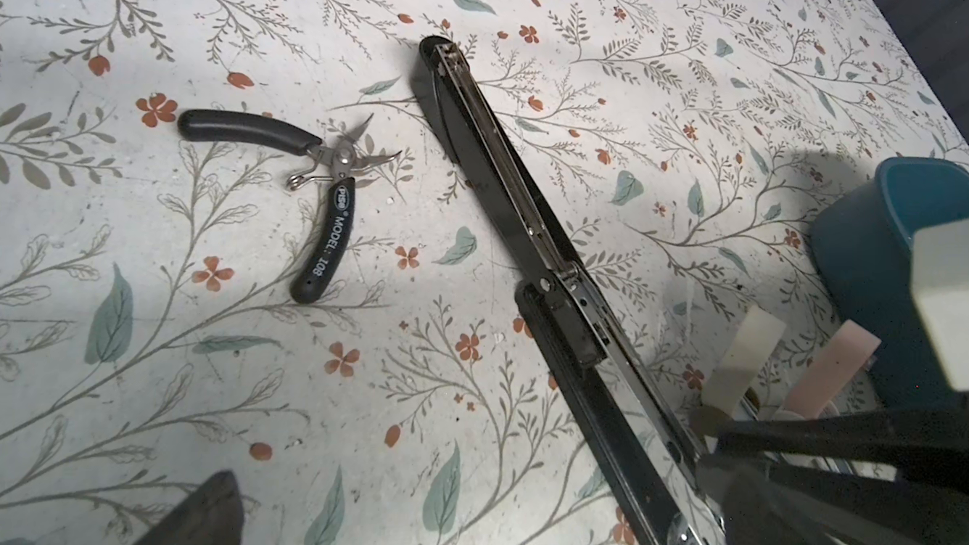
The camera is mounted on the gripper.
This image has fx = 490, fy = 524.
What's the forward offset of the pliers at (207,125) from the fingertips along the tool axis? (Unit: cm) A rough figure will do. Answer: Approx. 15 cm.
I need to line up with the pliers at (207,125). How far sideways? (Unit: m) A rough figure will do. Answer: 0.12 m to the left.
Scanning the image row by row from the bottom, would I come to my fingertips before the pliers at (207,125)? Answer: Yes.
